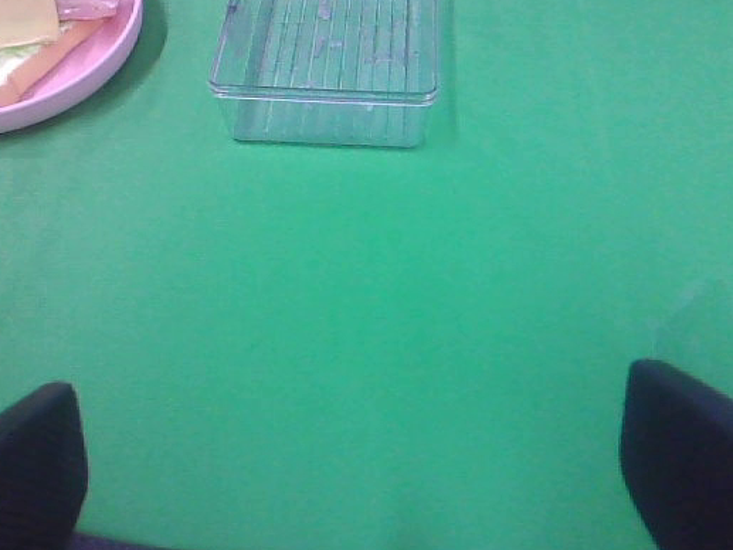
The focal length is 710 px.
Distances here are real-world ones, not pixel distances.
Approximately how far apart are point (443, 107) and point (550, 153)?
0.243ft

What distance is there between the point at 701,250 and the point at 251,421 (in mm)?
258

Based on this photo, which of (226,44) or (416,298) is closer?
(416,298)

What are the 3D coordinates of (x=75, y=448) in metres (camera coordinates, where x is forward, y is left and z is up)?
(0.116, 0.047, -0.028)

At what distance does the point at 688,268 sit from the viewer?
0.391 meters

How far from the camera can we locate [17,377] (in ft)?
1.154

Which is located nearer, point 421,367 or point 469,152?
point 421,367

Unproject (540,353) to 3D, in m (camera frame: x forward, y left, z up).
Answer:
(0.363, -0.087, -0.039)

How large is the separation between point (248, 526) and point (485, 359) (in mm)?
138

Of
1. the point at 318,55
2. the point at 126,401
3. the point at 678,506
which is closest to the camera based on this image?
the point at 678,506

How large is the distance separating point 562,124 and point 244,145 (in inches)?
7.84

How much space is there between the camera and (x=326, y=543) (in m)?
0.315

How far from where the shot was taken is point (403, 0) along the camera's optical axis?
1.661 ft

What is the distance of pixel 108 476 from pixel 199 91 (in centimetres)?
24.9

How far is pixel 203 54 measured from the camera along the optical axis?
476mm

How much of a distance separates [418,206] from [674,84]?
198 mm

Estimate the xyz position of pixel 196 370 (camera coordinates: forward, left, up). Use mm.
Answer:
(356, 85, -48)

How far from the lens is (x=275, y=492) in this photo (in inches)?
12.83

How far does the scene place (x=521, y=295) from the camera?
381mm

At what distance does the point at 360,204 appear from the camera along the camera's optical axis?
1.348 ft

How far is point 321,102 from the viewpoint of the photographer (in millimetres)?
401

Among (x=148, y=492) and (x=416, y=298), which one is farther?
(x=416, y=298)

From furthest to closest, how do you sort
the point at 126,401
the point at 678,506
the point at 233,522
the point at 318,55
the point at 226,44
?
the point at 318,55
the point at 226,44
the point at 126,401
the point at 233,522
the point at 678,506
